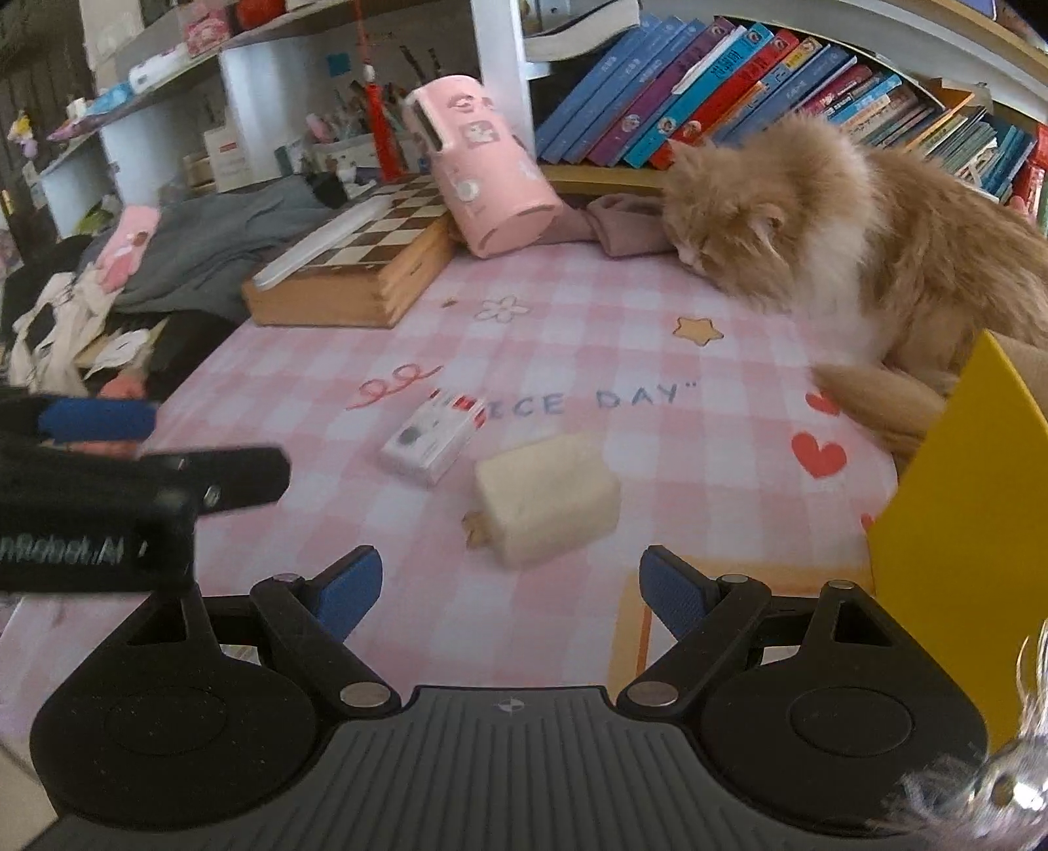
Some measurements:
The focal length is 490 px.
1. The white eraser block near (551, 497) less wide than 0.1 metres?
yes
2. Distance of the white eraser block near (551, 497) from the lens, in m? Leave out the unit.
0.189
